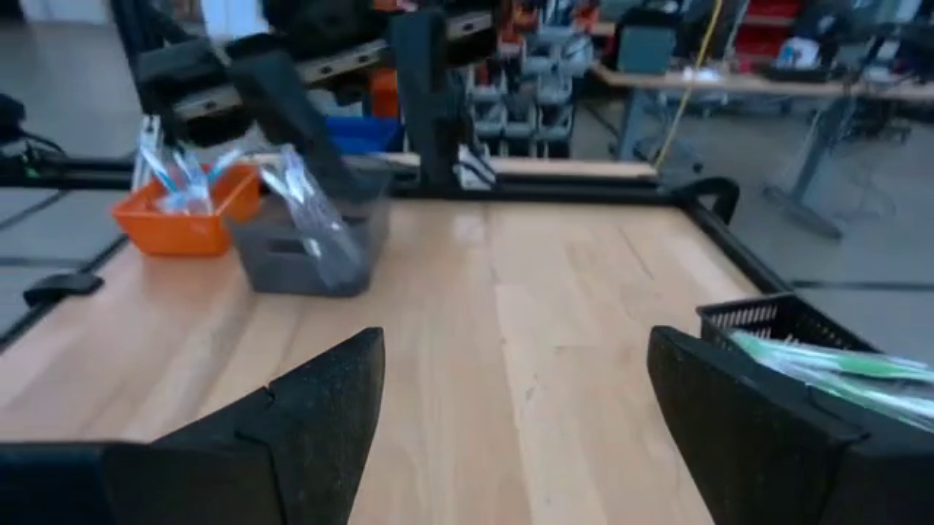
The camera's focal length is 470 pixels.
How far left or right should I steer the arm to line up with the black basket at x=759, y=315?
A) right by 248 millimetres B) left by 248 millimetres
A
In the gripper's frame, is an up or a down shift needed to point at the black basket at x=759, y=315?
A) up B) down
B
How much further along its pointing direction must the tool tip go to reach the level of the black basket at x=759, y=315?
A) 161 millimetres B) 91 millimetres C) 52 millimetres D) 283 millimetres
D
